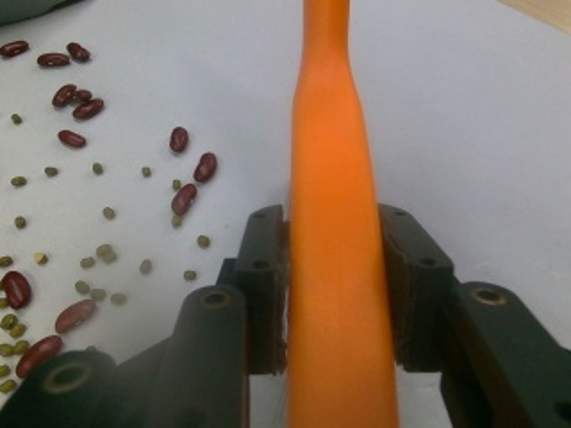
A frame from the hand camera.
Q: Please report the distance between the lens and the surface at (266,168). Give it in cm.
A: 18.6 centimetres
Q: Which sits in front relative to the camera, the surface at (138,300) or the surface at (534,193)?
A: The surface at (138,300)
Q: Depth-wise, the surface at (377,312) or the surface at (559,52): which comes first?
A: The surface at (377,312)
Q: The surface at (548,106) or the surface at (500,311), farther from camera?
A: The surface at (548,106)
Q: Compute the norm of the vector from the surface at (559,52) to the surface at (548,106). Give it in cm.
A: 5.5 centimetres
